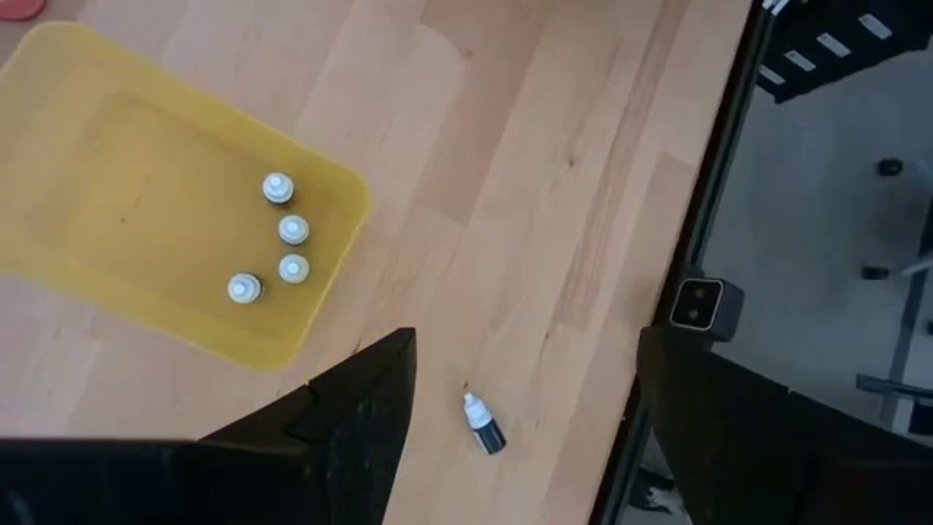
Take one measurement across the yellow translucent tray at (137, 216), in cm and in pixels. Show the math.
True span ~ 15.2 cm
Edge pixels: (103, 305), (206, 94)
Apparent span = sqrt((206 - 103)**2 + (305 - 94)**2) = 235 px
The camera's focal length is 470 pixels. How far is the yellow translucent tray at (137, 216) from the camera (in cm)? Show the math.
Depth = focal length * true span / apparent span = 470 * 15.2 / 235 = 30.4 cm
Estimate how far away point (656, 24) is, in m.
0.428
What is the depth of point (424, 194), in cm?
36.0
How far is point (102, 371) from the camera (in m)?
0.293
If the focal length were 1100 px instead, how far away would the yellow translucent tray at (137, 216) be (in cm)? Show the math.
Depth = focal length * true span / apparent span = 1100 * 15.2 / 235 = 71.1 cm
